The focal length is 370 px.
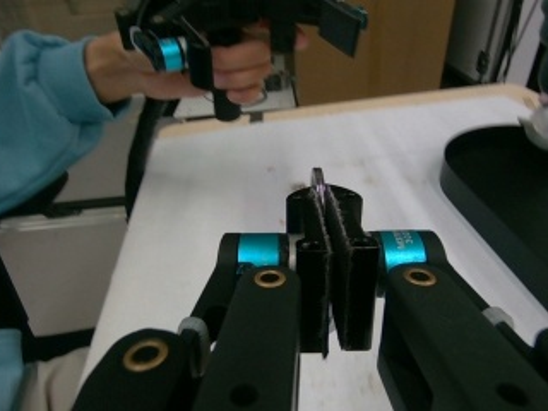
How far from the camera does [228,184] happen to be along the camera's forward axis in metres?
0.402

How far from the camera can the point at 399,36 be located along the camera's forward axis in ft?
5.923

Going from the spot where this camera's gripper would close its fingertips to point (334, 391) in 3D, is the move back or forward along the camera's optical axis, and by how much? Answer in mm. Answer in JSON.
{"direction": "forward", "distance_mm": 99}

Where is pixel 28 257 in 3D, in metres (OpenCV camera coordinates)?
(-0.939, 0.200, 1.435)

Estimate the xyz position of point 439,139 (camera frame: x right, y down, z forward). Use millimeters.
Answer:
(199, -80, 443)

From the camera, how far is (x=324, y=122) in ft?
1.671

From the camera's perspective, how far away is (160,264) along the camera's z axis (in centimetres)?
31.1

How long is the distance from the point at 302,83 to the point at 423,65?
63.9 centimetres

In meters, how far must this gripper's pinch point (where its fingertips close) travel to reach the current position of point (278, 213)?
0.240

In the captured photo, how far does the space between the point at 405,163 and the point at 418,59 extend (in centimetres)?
174.8

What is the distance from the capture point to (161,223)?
1.170ft

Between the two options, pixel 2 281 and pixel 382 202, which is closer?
pixel 382 202

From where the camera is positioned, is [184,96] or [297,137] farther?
[297,137]

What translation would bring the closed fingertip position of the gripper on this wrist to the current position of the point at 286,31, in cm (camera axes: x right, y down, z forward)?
(-0.3, -12.2, 13.4)

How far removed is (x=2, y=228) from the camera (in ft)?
5.228

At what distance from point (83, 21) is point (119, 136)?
70.3cm

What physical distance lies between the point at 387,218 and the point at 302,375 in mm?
167

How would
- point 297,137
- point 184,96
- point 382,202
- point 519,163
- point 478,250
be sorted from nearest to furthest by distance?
1. point 478,250
2. point 184,96
3. point 382,202
4. point 519,163
5. point 297,137

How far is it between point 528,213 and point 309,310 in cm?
32.4

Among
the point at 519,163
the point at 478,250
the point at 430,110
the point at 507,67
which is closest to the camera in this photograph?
the point at 478,250

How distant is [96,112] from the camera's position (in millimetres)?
350

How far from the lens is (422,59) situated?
1.890 meters

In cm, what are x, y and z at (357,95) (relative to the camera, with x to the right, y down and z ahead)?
(44.0, -58.5, 195.8)

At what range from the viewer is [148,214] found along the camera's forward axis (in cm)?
37.1

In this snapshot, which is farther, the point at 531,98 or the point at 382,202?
the point at 531,98

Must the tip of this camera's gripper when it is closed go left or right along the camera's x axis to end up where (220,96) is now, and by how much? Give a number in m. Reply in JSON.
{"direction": "left", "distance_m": 0.054}

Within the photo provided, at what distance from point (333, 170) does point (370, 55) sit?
1.646 meters
